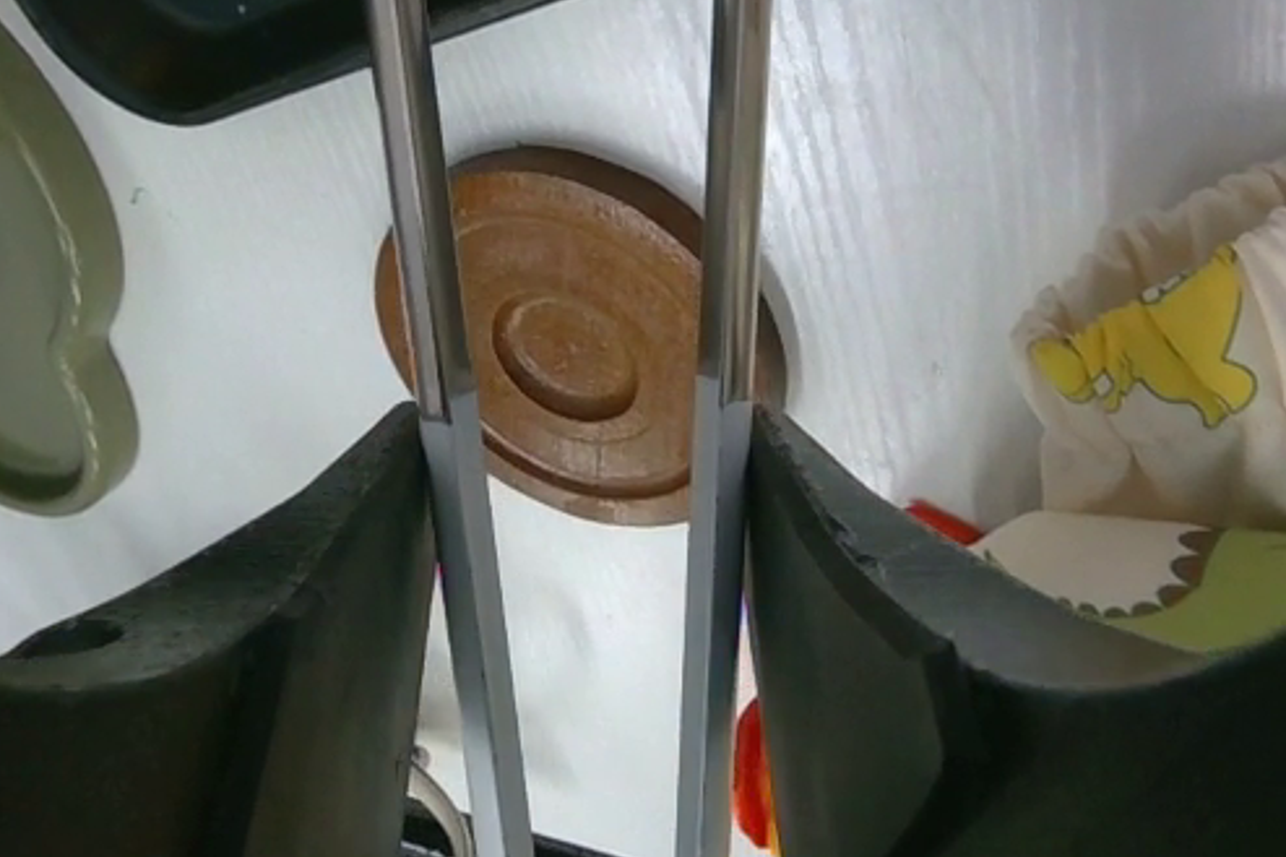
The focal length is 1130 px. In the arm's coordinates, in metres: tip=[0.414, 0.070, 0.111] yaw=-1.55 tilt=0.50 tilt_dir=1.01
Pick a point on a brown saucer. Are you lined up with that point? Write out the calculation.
Brown saucer: at (576, 238)
Where the gripper would land: (801, 109)
Gap right in the image ≈ -0.047 m
Gap up in the image ≈ -0.038 m
Image right, in the arm's axes = (cos(yaw), sin(yaw)) = (cos(-1.55), sin(-1.55)) = (0.021, -1.000)
Image up, in the arm's axes = (-sin(yaw), cos(yaw)) = (1.000, 0.021)
Move = gap right · image right + gap up · image up = -0.047 · (0.021, -1.000) + (-0.038) · (1.000, 0.021) = (-0.039, 0.046) m
Goal = tip + move = (0.414, 0.070) + (-0.039, 0.046) = (0.375, 0.116) m
Distance to move = √((-0.039)² + 0.046²) = 0.060 m
Lined up (within 0.02 m)? 0.060 ≥ 0.02, so no
